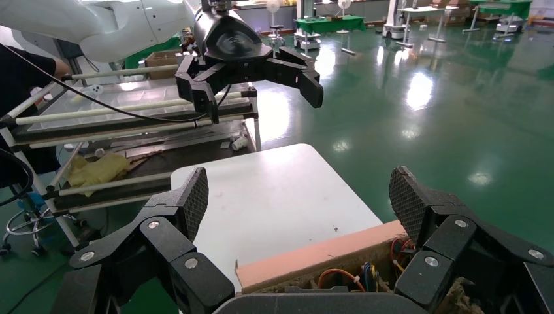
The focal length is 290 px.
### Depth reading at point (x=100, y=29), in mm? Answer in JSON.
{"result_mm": 492}

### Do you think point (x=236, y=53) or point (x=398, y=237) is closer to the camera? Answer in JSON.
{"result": "point (x=236, y=53)"}

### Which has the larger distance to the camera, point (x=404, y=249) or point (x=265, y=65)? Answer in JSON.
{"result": "point (x=404, y=249)"}

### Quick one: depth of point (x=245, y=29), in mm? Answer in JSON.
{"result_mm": 331}

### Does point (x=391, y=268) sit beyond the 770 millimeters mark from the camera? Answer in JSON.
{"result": false}

